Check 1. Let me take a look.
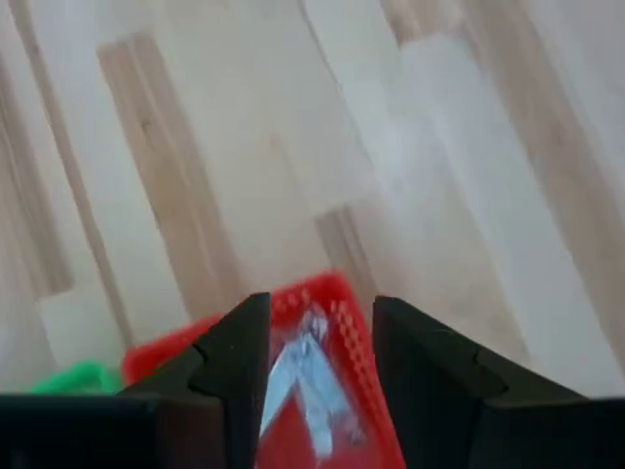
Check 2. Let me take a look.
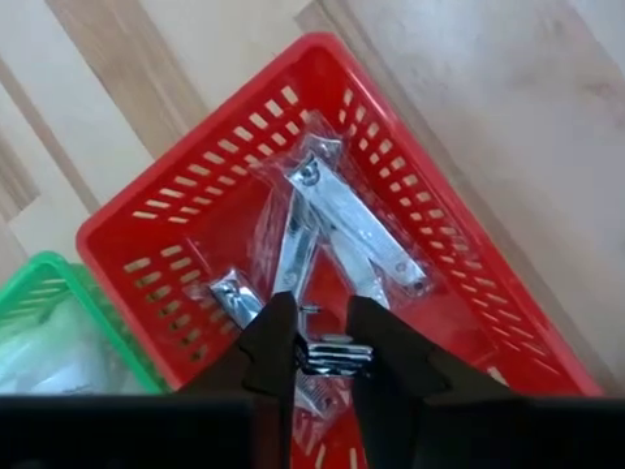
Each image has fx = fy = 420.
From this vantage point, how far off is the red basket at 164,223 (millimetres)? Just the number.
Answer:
168
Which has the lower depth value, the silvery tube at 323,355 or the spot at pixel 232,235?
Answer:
silvery tube at 323,355
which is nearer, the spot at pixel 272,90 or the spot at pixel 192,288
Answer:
spot at pixel 272,90
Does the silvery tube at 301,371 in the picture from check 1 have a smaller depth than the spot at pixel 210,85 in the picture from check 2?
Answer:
No
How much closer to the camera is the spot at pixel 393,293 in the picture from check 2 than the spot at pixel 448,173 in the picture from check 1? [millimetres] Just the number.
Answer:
74
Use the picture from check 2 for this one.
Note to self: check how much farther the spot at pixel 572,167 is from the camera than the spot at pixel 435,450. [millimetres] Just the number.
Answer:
119
